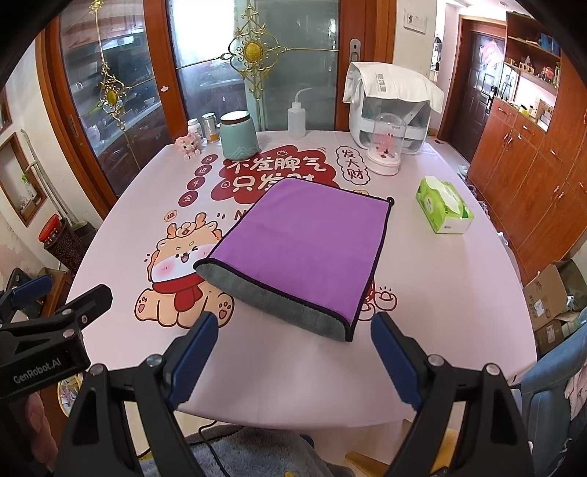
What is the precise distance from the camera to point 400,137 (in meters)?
0.51

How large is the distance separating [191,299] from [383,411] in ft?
1.20

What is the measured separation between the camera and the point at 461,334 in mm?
305

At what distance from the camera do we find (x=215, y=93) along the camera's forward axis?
0.67 m

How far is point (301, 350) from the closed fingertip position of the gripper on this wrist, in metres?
0.21

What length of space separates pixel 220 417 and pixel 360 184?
1.938 ft

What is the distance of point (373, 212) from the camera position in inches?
18.75

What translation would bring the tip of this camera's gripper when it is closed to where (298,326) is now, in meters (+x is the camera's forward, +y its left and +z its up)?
(0.208, -0.005, -0.079)

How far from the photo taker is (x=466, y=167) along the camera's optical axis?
2.02 meters

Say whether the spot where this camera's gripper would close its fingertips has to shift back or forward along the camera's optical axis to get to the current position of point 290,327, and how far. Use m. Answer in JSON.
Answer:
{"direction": "forward", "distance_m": 0.208}

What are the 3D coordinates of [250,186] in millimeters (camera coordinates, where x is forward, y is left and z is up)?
(554, 114, 168)

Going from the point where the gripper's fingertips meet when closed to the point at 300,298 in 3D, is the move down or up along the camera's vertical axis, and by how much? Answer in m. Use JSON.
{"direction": "down", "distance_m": 0.035}

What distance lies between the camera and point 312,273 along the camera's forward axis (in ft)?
1.28

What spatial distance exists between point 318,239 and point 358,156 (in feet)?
1.25

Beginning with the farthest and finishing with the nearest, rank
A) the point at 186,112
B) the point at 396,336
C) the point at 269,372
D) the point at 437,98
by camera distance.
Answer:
the point at 186,112 → the point at 437,98 → the point at 269,372 → the point at 396,336

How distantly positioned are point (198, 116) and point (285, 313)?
85.8 cm

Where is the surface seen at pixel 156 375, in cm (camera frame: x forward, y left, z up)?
(6.3, 5.2, -4.6)

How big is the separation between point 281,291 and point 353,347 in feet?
0.47

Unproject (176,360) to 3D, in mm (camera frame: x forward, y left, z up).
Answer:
(72, 46, -42)

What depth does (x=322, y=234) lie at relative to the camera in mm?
442

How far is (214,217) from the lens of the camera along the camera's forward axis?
0.49 metres

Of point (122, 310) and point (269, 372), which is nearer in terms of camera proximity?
point (269, 372)

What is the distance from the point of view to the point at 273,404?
26.5 centimetres

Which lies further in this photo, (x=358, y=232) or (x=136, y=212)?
(x=136, y=212)

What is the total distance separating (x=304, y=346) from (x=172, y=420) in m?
0.29

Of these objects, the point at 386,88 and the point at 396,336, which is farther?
the point at 386,88

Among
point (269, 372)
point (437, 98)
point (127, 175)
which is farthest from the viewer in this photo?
point (127, 175)
